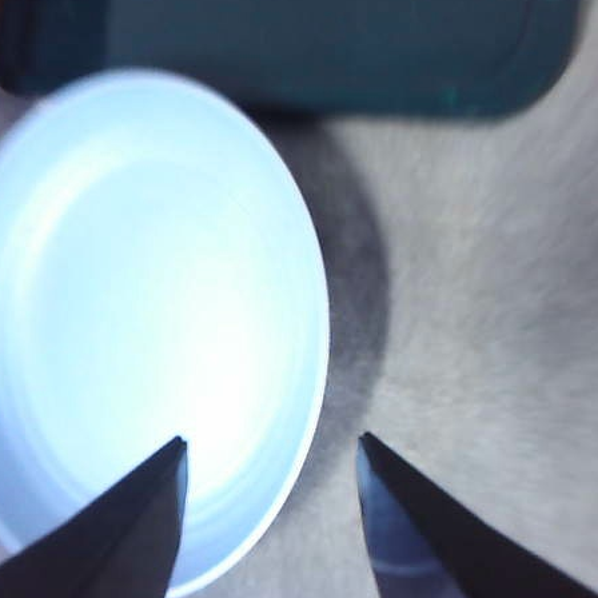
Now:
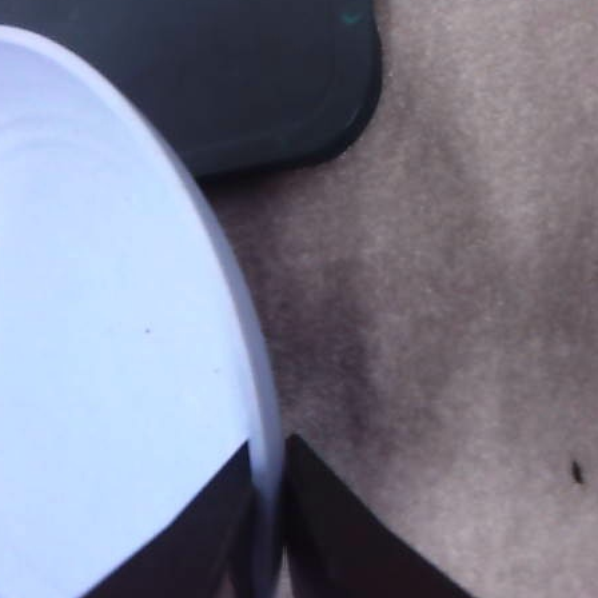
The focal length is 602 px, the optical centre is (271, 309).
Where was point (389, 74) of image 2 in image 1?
[576, 55]
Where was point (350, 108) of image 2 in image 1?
[530, 82]
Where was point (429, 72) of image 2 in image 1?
out of view
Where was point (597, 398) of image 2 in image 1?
out of view
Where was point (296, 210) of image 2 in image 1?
[444, 169]
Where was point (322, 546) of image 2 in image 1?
on the gripper
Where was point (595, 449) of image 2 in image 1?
out of view
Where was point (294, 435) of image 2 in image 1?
on the gripper
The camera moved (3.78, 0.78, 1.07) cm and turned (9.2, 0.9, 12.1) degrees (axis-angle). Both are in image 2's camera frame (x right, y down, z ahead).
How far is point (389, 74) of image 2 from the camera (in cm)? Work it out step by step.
Same point in image 1: (576, 55)
Lens distortion: small
Without the rotation = (576, 55) rotated by (-9.2, -0.9, -12.1) degrees = (501, 111)
Parallax in x = 501 - 389 = 112 px
Pixels from centre = 501 - 271 = 230 px
Depth = (focal length * move right - pixels from centre * move ahead) / parallax = (602 * 3.78 - 230 * 1.07) / 112 = (2275.56 - 246.1) / 112 = 2029.46 / 112 = 18.1 cm
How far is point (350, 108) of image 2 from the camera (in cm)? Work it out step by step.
Same point in image 1: (530, 82)
Lens distortion: small
Without the rotation = (530, 82) rotated by (-9.2, -0.9, -12.1) degrees = (466, 143)
Parallax in x = 466 - 350 = 116 px
Pixels from centre = 466 - 271 = 195 px
Depth = (focal length * move right - pixels from centre * move ahead) / parallax = (602 * 3.78 - 195 * 1.07) / 116 = (2275.56 - 208.65) / 116 = 2066.91 / 116 = 17.8 cm
